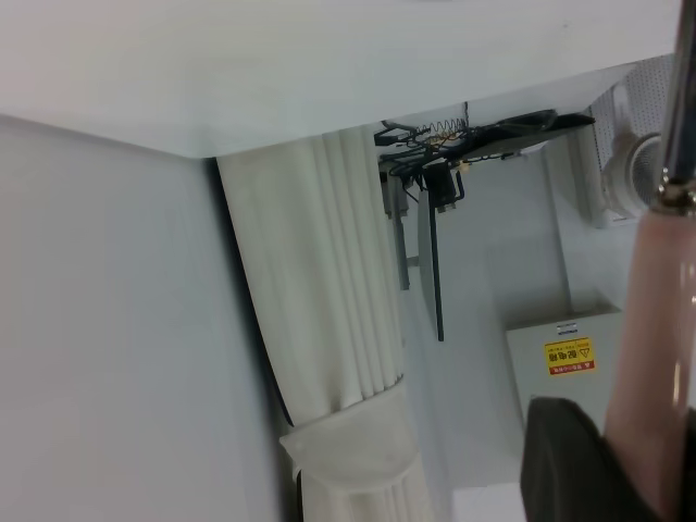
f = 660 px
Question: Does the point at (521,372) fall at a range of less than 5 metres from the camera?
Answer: yes

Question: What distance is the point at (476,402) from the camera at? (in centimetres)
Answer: 261.1 centimetres

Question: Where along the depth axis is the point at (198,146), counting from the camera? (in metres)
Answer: 0.607 metres

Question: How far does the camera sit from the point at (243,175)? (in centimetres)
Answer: 70.7 centimetres

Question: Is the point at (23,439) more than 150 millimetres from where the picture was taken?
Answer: yes

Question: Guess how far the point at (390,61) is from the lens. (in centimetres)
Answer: 45.4 centimetres

